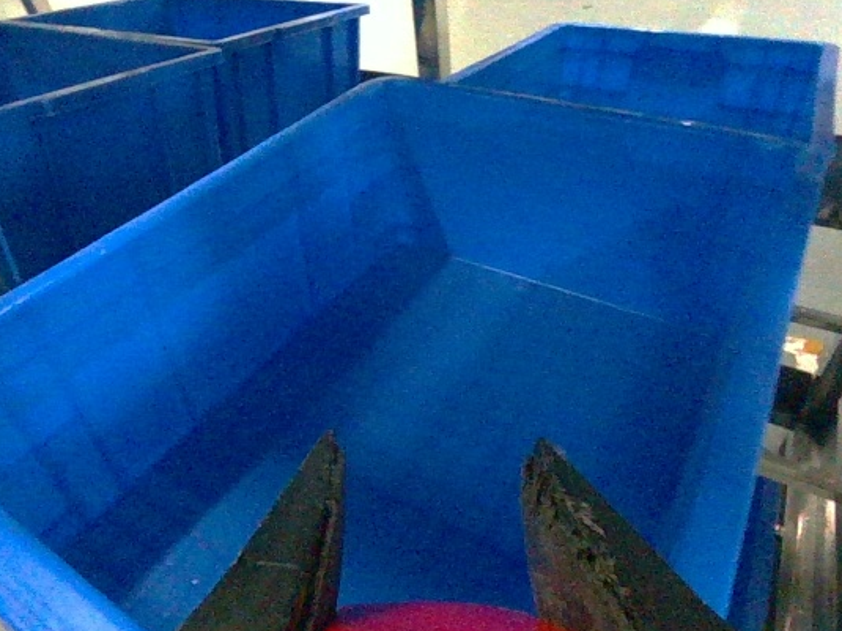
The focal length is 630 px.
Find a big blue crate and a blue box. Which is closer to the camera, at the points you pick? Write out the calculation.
Big blue crate: pixel (444, 274), depth ≈ 57.1 cm
Blue box: pixel (765, 85), depth ≈ 75.6 cm
Depths: 57.1 < 75.6
Closer: big blue crate
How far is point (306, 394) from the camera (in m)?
0.468
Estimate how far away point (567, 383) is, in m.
0.464
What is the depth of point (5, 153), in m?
0.549
